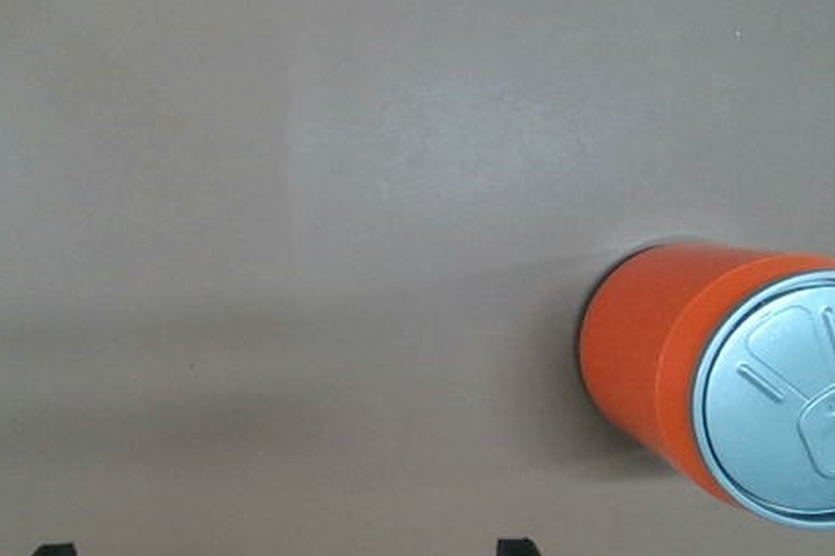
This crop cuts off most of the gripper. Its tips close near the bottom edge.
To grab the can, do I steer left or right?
Right.
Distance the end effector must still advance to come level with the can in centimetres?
About 26.9 centimeters.
